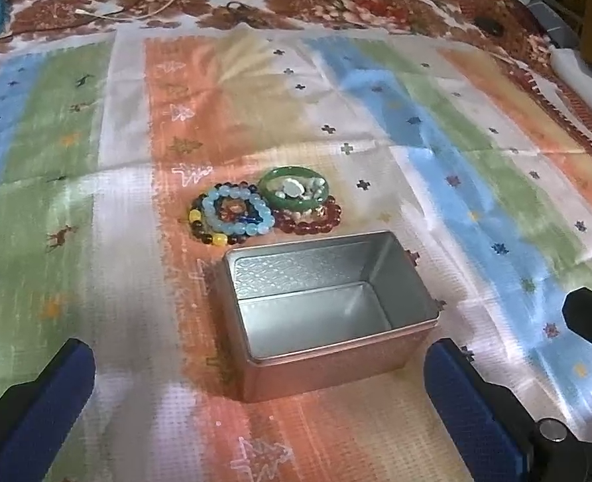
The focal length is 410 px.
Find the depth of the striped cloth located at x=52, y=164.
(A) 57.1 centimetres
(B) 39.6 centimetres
B

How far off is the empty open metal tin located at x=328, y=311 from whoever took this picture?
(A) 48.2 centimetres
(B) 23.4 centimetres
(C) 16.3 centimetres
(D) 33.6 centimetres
D

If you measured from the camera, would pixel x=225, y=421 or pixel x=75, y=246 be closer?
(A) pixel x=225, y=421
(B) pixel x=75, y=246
A

